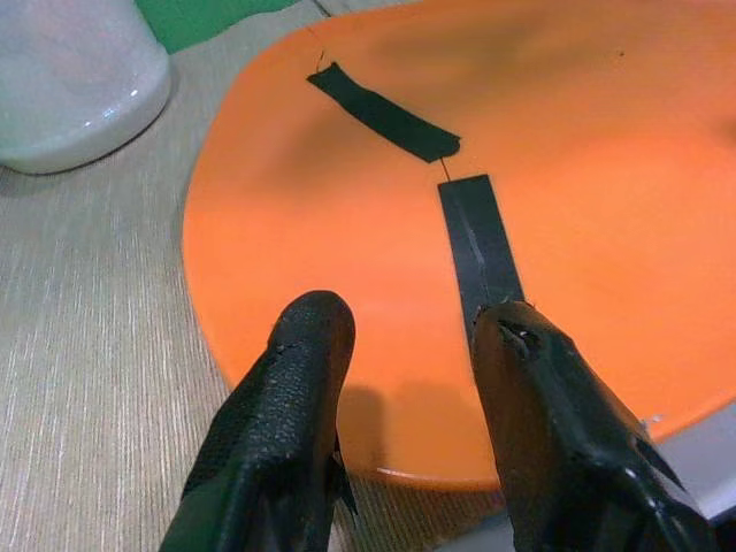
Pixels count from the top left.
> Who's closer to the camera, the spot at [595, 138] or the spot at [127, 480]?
The spot at [127, 480].
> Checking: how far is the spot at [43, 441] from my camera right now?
15.7 cm.
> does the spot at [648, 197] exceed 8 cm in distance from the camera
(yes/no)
Yes.
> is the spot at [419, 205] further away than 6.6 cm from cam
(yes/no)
Yes.
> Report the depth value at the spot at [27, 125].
22.5 cm.
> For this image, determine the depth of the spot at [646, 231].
13.9 cm.
